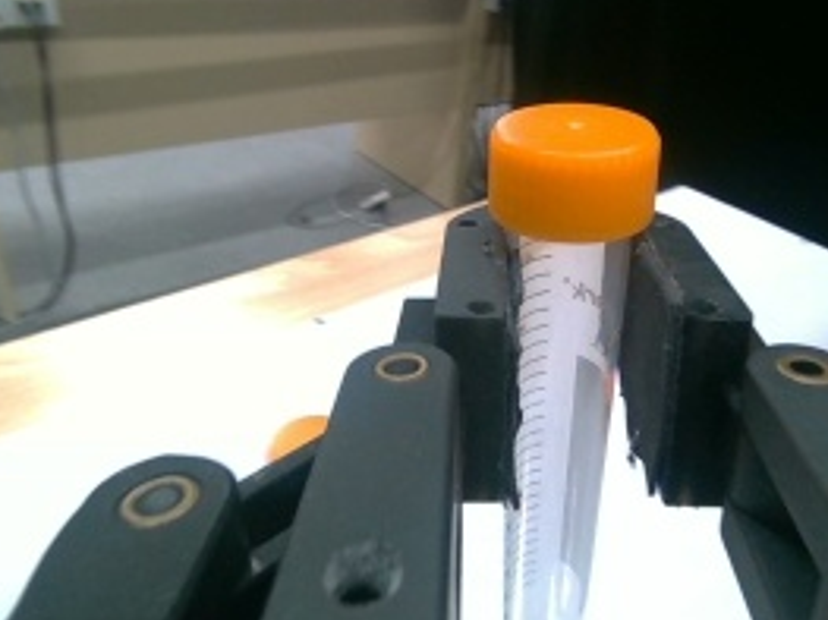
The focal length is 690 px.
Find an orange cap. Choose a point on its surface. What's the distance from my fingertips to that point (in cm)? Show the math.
Where the fingertips would meet: at (551, 267), depth ≈ 11.2 cm
Orange cap: at (571, 184), depth ≈ 8.5 cm
Forward = object depth - fingertip depth = 8.5 - 11.2 = -2.7 cm
Right of the fingertips ≈ 0.0 cm
Down from the fingertips ≈ -1.1 cm
Total distance = √(forward² + right² + down²) = √((-2.7)² + 0.0² + (-1.1)²) = 2.9 cm
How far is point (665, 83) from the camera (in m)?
1.388
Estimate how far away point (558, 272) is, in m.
0.090
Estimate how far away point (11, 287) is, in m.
1.435
